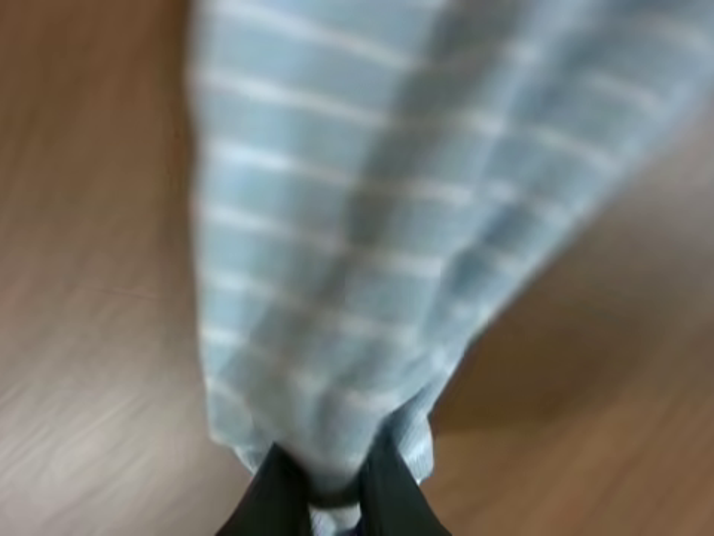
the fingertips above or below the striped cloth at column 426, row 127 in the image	Below.
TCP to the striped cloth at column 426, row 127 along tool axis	0.014 m.
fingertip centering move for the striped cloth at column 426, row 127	0.015 m to the right, then 0.058 m up.
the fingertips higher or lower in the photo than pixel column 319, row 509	Higher.
